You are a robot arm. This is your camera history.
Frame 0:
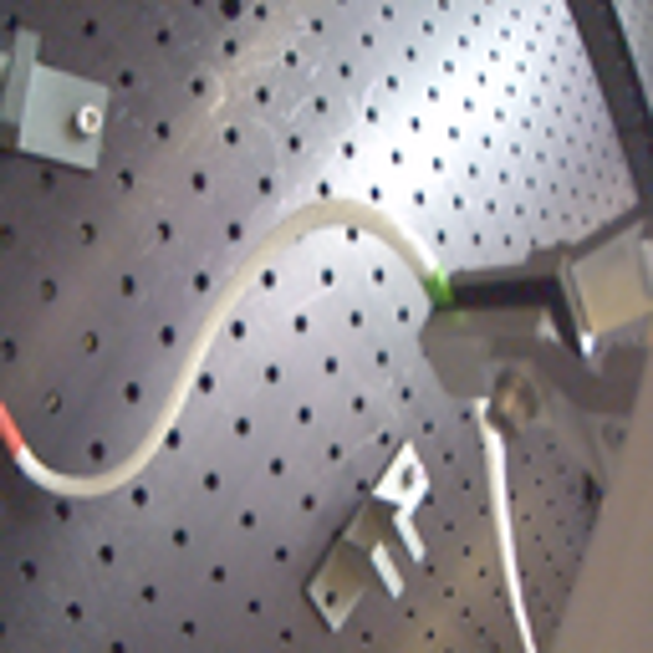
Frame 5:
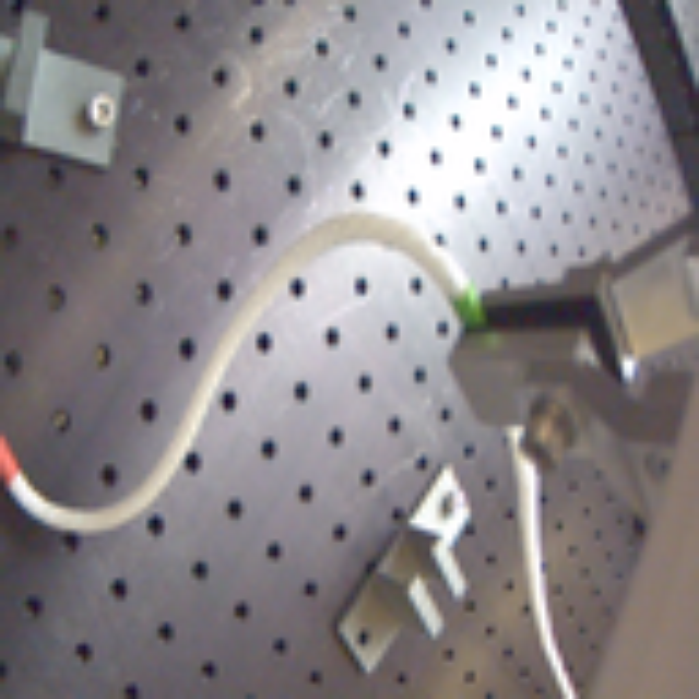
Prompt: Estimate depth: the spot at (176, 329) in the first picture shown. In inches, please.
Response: 9 in

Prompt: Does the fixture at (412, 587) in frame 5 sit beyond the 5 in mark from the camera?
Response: yes

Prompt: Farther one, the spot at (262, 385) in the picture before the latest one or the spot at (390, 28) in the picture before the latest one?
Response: the spot at (390, 28) in the picture before the latest one

